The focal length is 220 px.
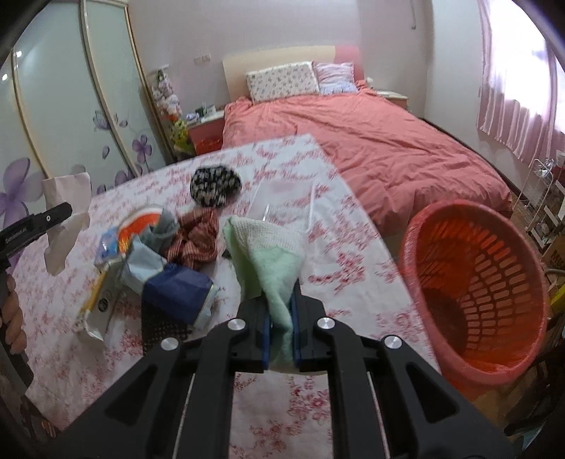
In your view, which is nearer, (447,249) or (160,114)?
(447,249)

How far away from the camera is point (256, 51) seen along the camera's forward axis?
65.42 inches

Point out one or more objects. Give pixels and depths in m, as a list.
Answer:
- basket (424, 230): 0.256 m

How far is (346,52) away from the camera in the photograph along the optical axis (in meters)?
1.68

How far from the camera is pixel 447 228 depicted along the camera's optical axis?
11.20 inches

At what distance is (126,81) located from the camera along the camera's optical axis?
128.9cm

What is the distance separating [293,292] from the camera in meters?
0.10

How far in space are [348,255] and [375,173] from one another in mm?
632

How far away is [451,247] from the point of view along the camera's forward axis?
12.05 inches

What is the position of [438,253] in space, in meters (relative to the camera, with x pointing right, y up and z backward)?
(0.289, -0.042, -0.323)

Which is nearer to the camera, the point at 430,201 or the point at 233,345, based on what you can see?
the point at 233,345

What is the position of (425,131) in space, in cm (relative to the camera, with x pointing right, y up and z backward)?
(90.2, 61.9, -103.6)

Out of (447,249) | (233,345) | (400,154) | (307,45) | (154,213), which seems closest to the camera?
(233,345)

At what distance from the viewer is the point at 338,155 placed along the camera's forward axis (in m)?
0.90

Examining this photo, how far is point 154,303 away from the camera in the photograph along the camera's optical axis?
163mm

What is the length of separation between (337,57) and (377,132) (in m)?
1.44

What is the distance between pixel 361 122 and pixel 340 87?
37.16 inches

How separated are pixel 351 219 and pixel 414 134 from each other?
1160 millimetres
